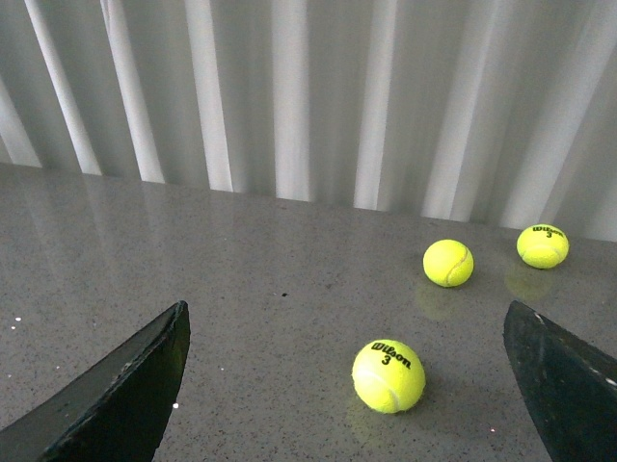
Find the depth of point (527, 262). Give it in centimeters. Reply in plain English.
Point (527, 262) sits about 60 cm away.

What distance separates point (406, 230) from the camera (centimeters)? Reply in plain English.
69 cm, roughly.

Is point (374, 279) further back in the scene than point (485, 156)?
No.

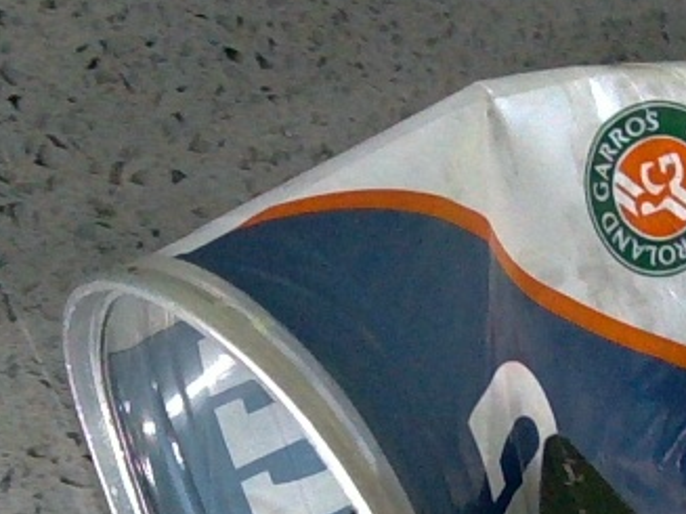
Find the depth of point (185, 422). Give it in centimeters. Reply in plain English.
Point (185, 422) sits about 13 cm away.

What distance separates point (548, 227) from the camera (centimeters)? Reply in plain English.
12 cm, roughly.

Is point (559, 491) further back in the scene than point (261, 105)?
No.

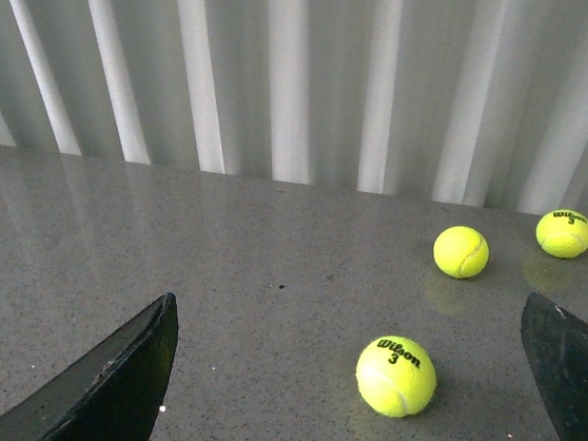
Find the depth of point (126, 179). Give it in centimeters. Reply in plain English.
Point (126, 179) sits about 77 cm away.

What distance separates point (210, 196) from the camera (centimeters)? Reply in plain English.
72 cm, roughly.

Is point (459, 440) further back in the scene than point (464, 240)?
No.

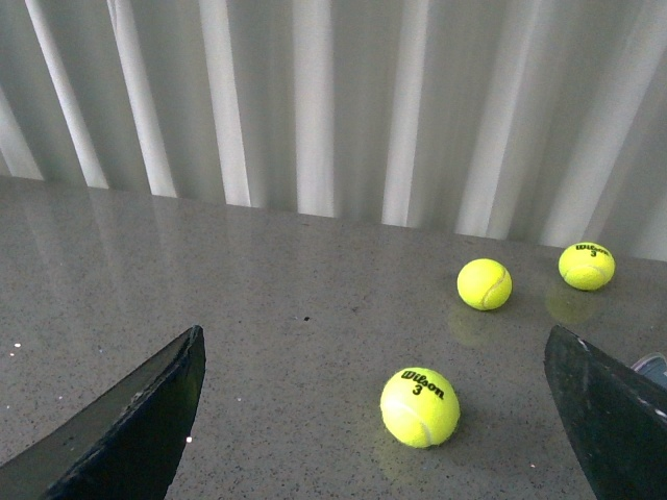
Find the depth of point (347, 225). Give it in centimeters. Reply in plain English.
Point (347, 225) sits about 74 cm away.

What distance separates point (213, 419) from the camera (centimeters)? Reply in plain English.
39 cm, roughly.

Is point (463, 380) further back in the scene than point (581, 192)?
No.

